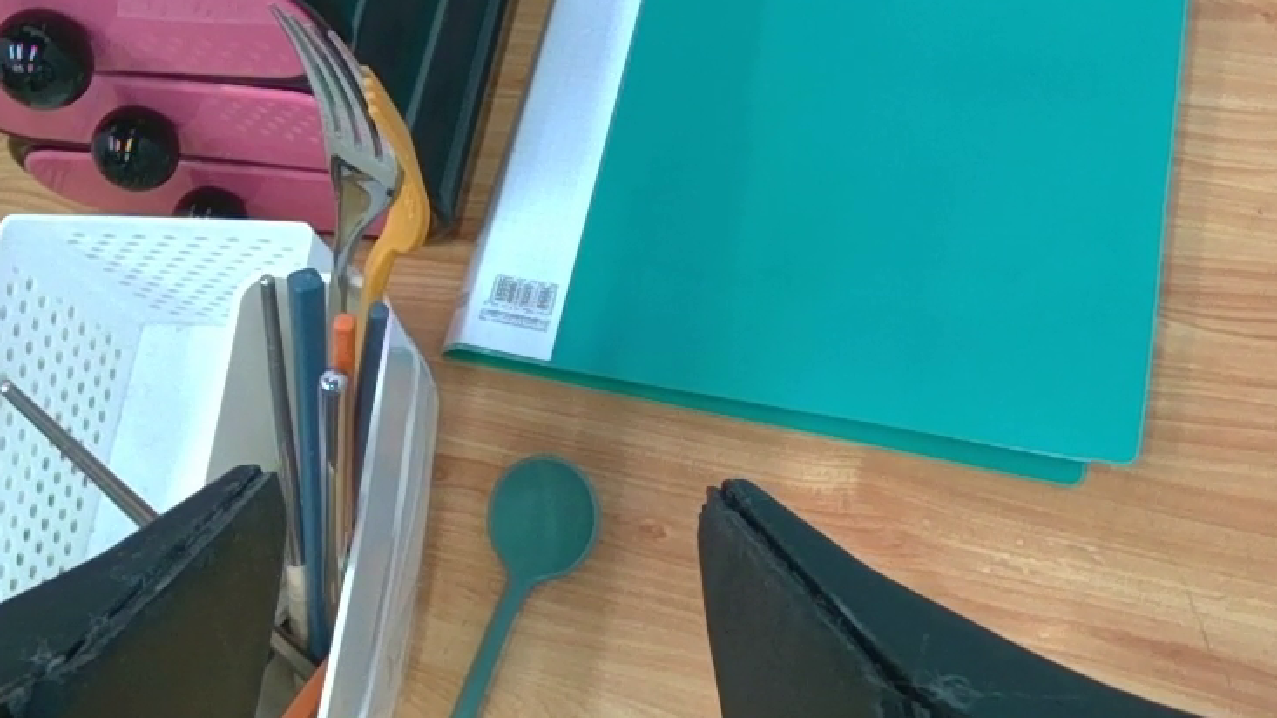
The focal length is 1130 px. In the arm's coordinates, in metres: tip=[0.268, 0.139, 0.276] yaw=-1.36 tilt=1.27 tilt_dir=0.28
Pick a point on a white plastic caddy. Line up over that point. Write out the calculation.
White plastic caddy: pixel (136, 290)
Where the gripper would land: (662, 686)
Gap right in the picture ≈ -0.195 m
Gap up in the picture ≈ 0.152 m
Picture right, in the arm's axes = (cos(yaw), sin(yaw)) = (cos(-1.36), sin(-1.36)) = (0.209, -0.978)
Picture up, in the arm's axes = (-sin(yaw), cos(yaw)) = (0.978, 0.209)
Move = gap right × picture right + gap up × picture up = -0.195 × (0.209, -0.978) + 0.152 × (0.978, 0.209) = (0.108, 0.222) m
New position = tip + move = (0.268, 0.139) + (0.108, 0.222) = (0.376, 0.361) m
Distance to move = √(0.108² + 0.222²) = 0.247 m
Lined up to begin with (within 0.02 m)? 0.247 ≥ 0.02, so no
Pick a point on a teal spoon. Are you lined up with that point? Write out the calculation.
Teal spoon: pixel (478, 682)
Where the gripper would land: (662, 686)
Gap right in the picture ≈ -0.065 m
Gap up in the picture ≈ 0.003 m
Picture right, in the arm's axes = (cos(yaw), sin(yaw)) = (cos(-1.36), sin(-1.36)) = (0.209, -0.978)
Picture up, in the arm's axes = (-sin(yaw), cos(yaw)) = (0.978, 0.209)
Move = gap right × picture right + gap up × picture up = -0.065 × (0.209, -0.978) + 0.003 × (0.978, 0.209) = (-0.011, 0.064) m
New position = tip + move = (0.268, 0.139) + (-0.011, 0.064) = (0.257, 0.203) m
Distance to move = √((-0.011)² + 0.064²) = 0.065 m
Lined up (within 0.02 m)? 0.065 ≥ 0.02, so no
